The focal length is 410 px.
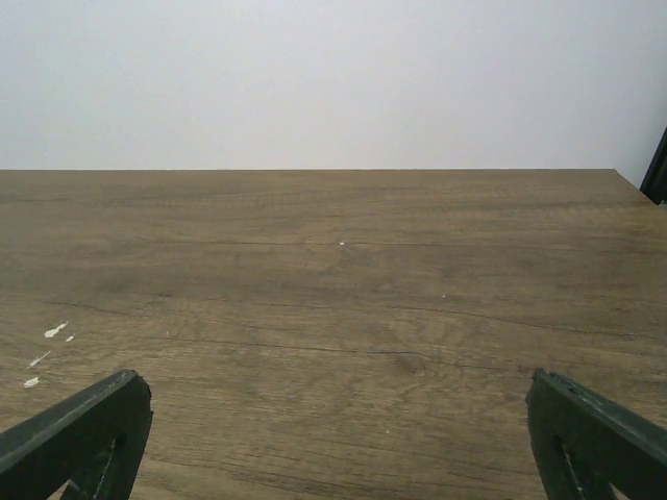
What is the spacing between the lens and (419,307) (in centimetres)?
28.8

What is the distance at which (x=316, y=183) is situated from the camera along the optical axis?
0.469 metres

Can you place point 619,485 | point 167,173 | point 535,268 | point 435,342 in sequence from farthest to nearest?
point 167,173 → point 535,268 → point 435,342 → point 619,485

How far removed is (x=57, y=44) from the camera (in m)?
0.450

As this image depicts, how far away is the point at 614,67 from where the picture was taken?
1.346 feet

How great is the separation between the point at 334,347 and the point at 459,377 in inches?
3.06

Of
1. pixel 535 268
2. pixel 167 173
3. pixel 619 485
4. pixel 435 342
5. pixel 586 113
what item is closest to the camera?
pixel 619 485

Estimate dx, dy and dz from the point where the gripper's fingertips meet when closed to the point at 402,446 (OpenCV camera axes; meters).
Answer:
(0.034, 0.064, 0.108)

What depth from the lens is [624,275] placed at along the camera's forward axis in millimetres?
306

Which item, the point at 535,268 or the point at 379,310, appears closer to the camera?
the point at 379,310

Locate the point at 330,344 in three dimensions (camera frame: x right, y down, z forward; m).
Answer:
(0.000, 0.061, 0.263)

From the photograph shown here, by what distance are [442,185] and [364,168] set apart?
101 mm

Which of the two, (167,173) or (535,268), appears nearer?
(535,268)

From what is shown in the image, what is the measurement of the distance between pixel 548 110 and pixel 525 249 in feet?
0.643

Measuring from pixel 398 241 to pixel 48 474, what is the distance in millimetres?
318

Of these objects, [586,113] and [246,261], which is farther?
[586,113]

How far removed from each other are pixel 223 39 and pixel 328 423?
40.0 centimetres

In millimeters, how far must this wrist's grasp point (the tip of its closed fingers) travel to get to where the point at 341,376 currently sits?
152

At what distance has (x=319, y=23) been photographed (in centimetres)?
41.3

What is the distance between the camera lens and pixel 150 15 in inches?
16.66

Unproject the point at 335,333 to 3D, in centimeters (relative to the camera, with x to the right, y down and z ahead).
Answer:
(0.2, 5.6, 27.0)

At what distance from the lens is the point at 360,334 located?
268 millimetres

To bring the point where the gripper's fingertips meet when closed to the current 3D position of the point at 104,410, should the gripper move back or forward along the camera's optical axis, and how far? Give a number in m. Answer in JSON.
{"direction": "back", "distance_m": 0.017}

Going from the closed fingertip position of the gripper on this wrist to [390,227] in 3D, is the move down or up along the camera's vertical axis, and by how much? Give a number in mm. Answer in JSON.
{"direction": "up", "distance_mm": 55}

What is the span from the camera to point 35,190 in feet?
1.604

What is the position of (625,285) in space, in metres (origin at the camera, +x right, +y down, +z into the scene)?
(0.217, 0.027, 0.296)

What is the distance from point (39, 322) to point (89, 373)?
0.255 ft
